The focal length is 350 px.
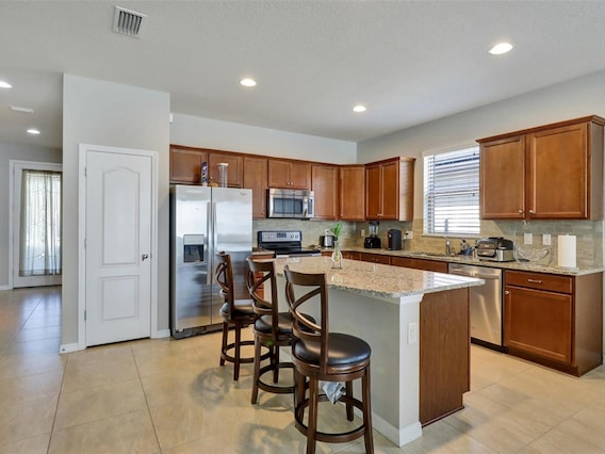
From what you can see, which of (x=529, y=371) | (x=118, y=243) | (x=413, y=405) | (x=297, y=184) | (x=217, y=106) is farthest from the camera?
(x=297, y=184)

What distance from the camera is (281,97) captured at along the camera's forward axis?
13.8 ft

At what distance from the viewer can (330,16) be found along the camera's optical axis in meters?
2.53

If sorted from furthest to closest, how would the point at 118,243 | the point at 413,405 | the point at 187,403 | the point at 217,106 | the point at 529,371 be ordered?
the point at 217,106
the point at 118,243
the point at 529,371
the point at 187,403
the point at 413,405

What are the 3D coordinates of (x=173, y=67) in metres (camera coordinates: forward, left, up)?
(3.41, 1.26, 1.55)

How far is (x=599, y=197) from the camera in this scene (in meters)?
3.21

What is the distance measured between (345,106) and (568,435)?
3.88m

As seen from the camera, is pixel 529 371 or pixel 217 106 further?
pixel 217 106

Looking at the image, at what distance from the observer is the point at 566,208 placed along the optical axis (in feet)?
10.7

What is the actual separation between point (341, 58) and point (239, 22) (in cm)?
99

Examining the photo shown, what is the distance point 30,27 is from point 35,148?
5368mm

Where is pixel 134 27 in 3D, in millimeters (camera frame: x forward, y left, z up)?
(2720, 1295, 1547)

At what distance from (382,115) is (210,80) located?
2.39 metres

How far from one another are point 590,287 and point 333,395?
2711mm

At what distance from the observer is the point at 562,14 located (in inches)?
95.3

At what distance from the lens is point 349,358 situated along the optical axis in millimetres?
1817

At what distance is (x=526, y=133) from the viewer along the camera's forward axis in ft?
11.6

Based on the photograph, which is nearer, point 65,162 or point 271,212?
point 65,162

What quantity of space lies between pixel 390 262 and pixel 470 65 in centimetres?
265

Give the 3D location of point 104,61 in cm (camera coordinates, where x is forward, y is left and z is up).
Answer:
(329, 184, 155)

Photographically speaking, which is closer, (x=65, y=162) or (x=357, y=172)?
(x=65, y=162)

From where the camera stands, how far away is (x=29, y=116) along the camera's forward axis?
5132 mm

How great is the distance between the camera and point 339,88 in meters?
3.91
